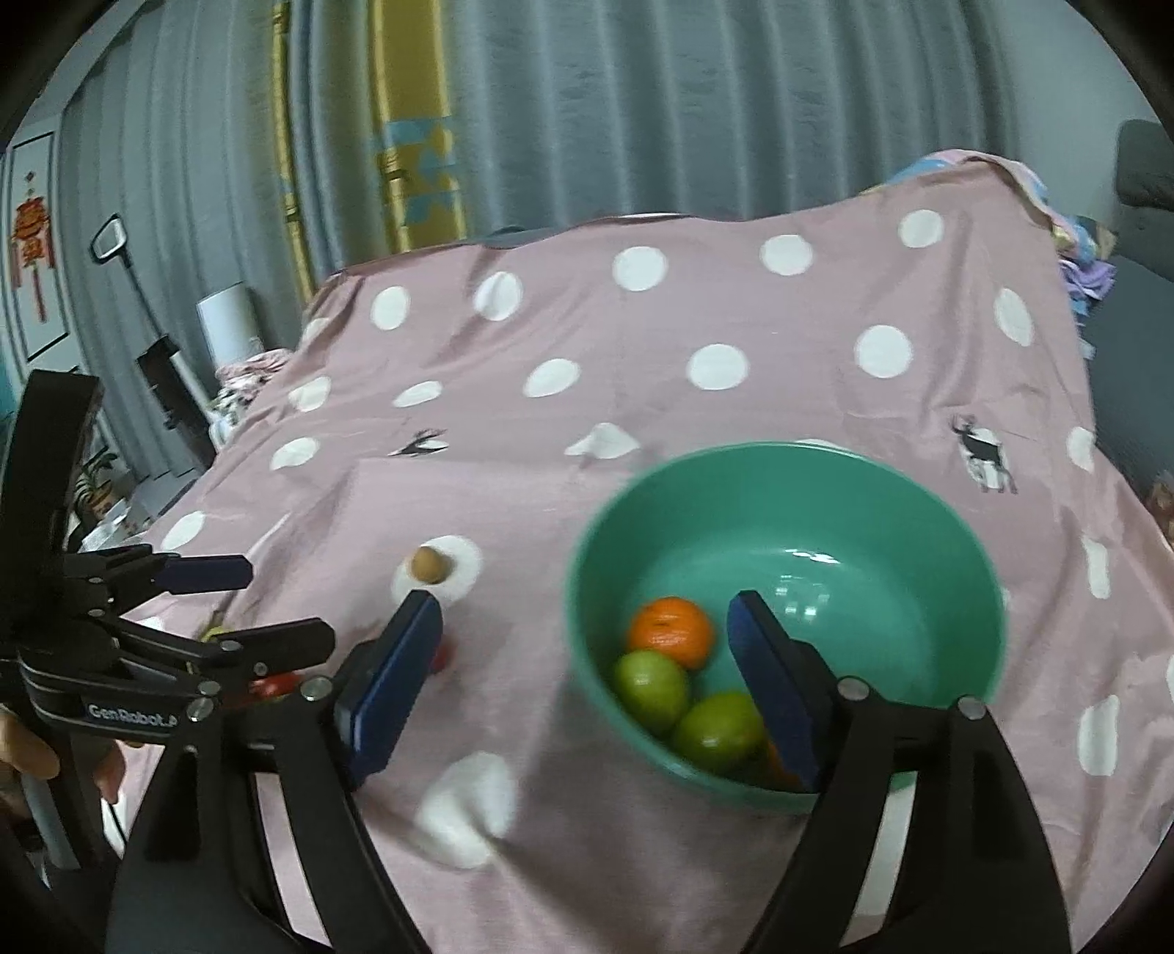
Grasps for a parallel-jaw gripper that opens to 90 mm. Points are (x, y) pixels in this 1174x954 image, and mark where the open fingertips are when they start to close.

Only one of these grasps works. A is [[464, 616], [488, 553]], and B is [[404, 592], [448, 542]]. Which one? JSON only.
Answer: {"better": "B", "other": "misses"}

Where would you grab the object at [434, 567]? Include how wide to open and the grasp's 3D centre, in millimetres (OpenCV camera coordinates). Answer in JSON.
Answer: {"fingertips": [[410, 586], [443, 548]], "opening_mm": 40, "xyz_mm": [-114, 61, 299]}

